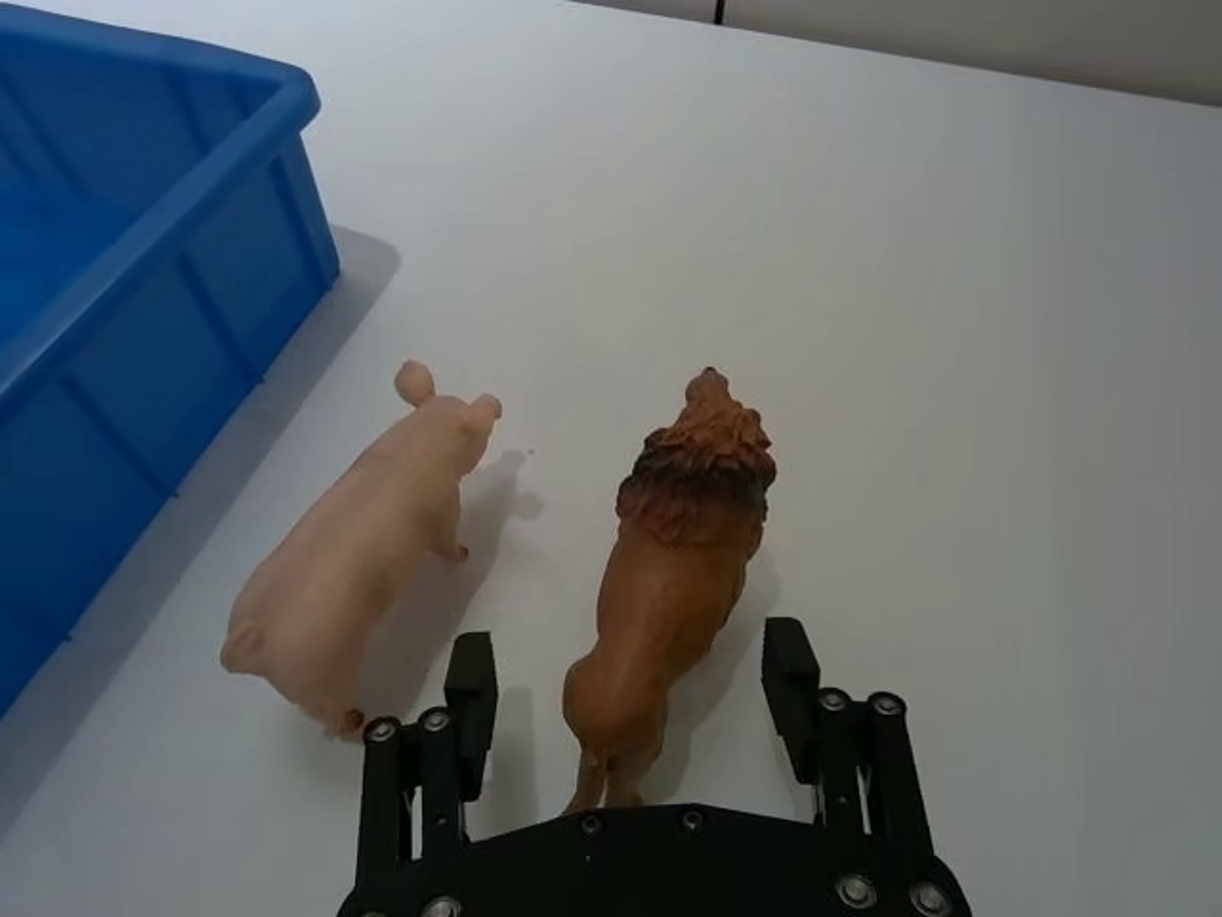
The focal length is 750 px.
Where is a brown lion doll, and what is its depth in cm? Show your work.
Pixel: (694, 505)
Opposite edges: (604, 579), (729, 614)
Span in pixels = sqrt((729 - 604)^2 + (614 - 579)^2) = 130 px
Actual span ≈ 2.9 cm
Depth = focal length * actual span / span in pixels = 750 * 2.9 / 130 = 16.7 cm
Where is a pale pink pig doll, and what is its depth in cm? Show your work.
Pixel: (312, 602)
Opposite edges: (281, 692), (459, 400)
Span in pixels = sqrt((459 - 281)^2 + (692 - 400)^2) = 342 px
Actual span ≈ 7.8 cm
Depth = focal length * actual span / span in pixels = 750 * 7.8 / 342 = 17.1 cm
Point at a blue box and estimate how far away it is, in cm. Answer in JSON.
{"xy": [167, 247], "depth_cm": 19.0}
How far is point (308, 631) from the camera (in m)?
0.154
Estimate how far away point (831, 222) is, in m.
0.306
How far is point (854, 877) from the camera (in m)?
0.100
